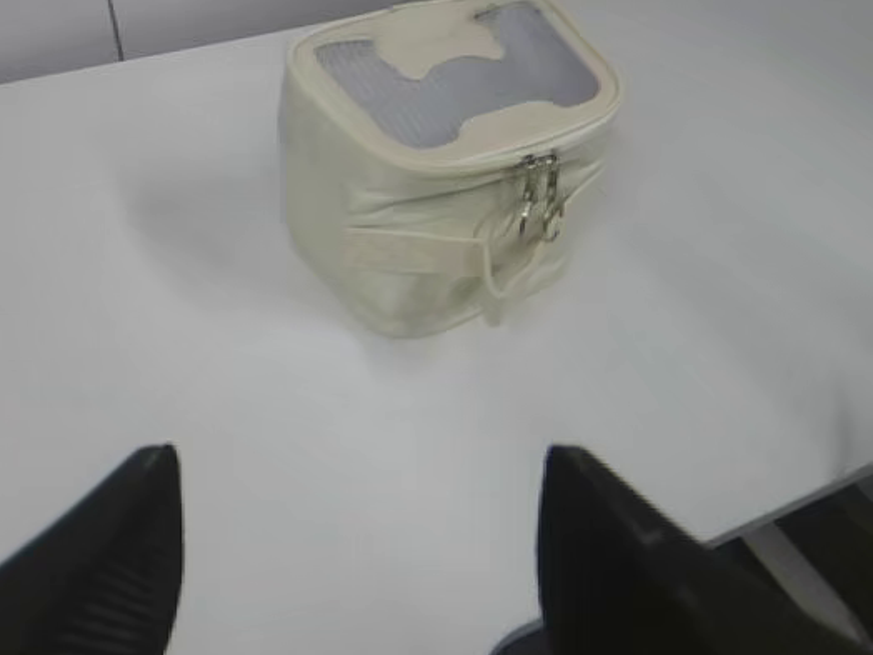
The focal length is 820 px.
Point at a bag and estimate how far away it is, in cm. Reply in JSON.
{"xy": [390, 220], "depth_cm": 43.0}
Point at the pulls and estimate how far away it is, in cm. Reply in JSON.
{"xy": [528, 200], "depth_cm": 44.4}
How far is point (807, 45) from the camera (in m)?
0.745
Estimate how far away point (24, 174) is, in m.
0.619
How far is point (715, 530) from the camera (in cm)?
41.4
